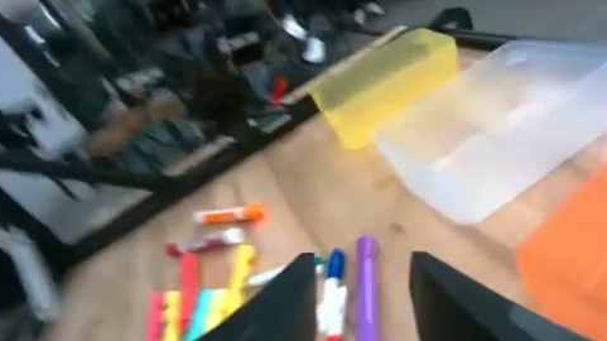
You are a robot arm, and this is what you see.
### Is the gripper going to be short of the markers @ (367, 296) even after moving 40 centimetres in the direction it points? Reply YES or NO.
NO

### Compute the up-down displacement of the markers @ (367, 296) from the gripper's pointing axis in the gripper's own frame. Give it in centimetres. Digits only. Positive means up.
-13

